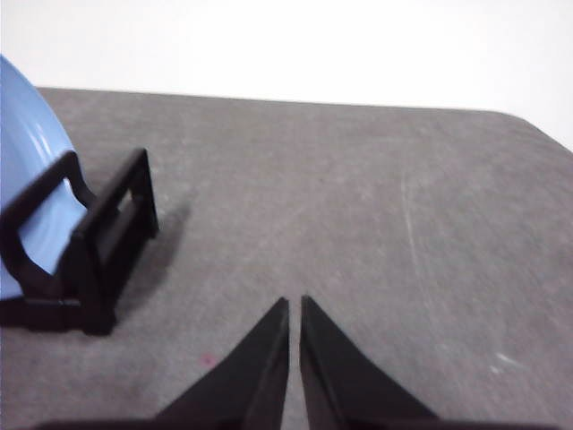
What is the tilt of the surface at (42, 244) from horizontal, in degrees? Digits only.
63

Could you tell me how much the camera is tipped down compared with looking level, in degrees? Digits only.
33

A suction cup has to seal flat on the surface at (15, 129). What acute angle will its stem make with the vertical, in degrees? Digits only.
52

